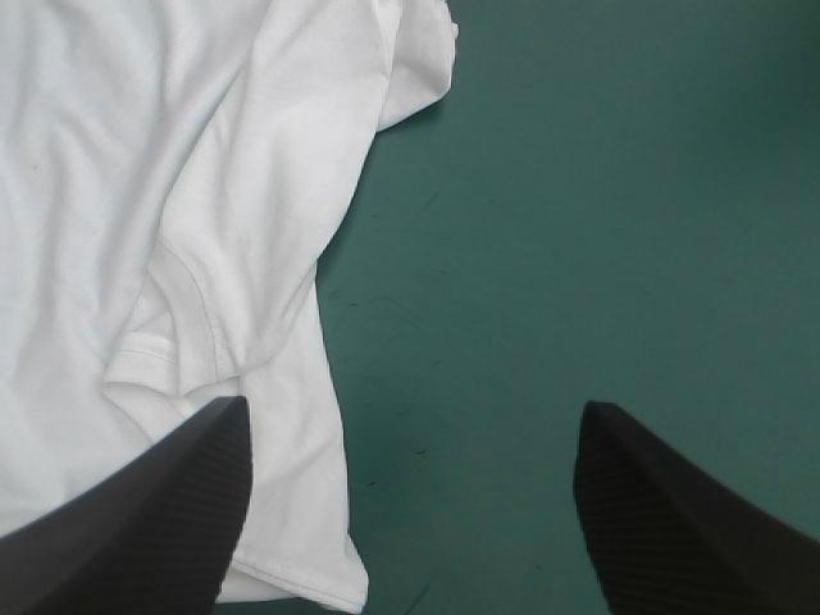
Q1. What is the distance that the fingertips are from the shirt @ (x=155, y=192)? Use inches. Roughly is fine.
A1. 11

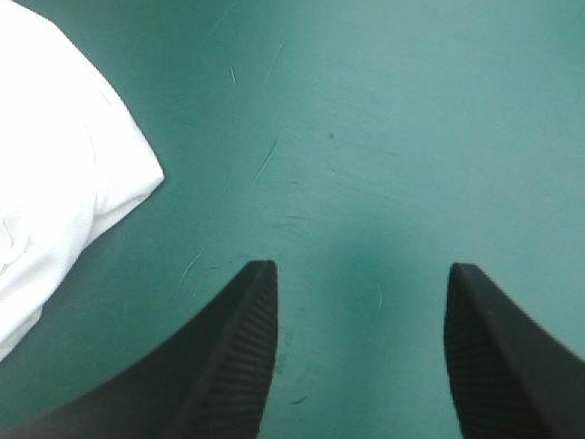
Q2. What is the distance that the fingertips are from the T-shirt @ (x=56, y=162)? Use inches. Roughly is fine.
A2. 11

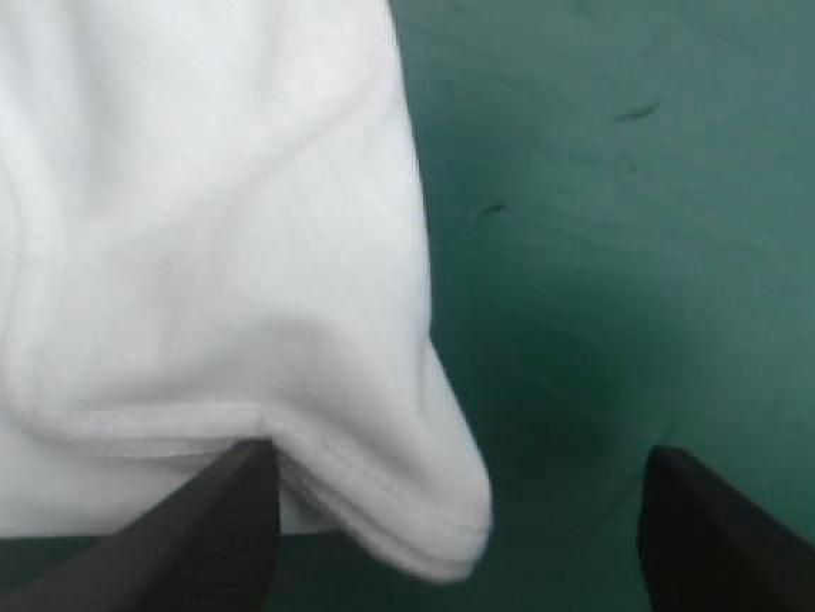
Q3. What is the distance that the fingertips are from the T-shirt @ (x=214, y=257)? Use inches. Roughly is fine.
A3. 2

